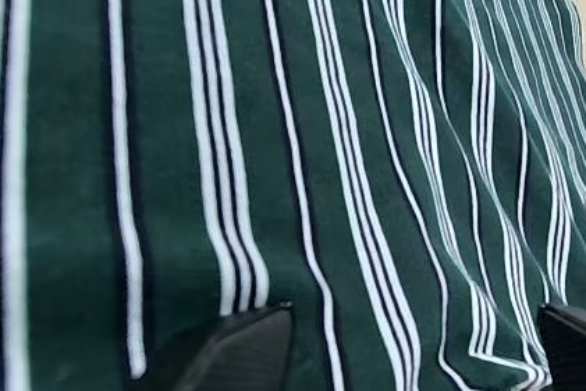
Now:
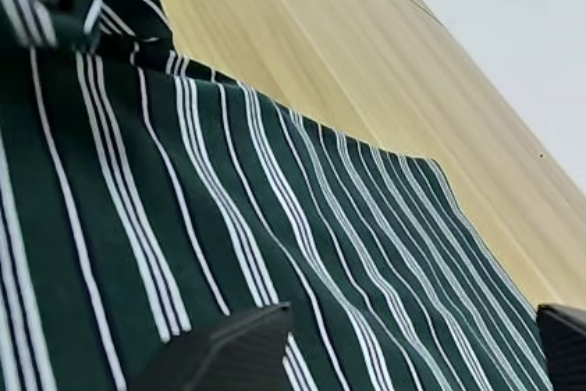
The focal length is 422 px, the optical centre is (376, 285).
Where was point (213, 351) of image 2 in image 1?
on the gripper
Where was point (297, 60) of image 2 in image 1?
out of view
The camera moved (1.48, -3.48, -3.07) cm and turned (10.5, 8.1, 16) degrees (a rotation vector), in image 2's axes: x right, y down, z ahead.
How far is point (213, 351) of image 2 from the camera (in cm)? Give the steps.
In image 1: it moves with the camera, so can't triangulate
Depth by eye ≈ 6.7 cm
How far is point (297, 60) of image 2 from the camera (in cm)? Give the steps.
In image 1: out of view, so can't triangulate
Depth by eye ≈ 33.0 cm
